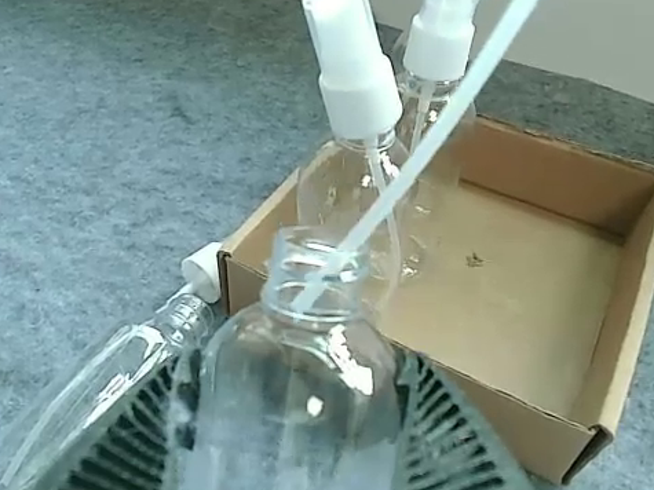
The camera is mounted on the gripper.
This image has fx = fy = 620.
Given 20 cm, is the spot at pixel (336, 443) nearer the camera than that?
yes
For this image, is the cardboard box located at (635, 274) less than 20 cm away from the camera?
no
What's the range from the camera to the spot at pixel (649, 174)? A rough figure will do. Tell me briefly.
It's 29 cm away.
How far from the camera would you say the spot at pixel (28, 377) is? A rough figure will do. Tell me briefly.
It's 24 cm away.
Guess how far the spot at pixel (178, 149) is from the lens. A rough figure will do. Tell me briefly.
It's 36 cm away.
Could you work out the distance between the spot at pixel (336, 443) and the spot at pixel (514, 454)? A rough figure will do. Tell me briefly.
Just about 13 cm.
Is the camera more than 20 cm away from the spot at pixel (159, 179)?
yes
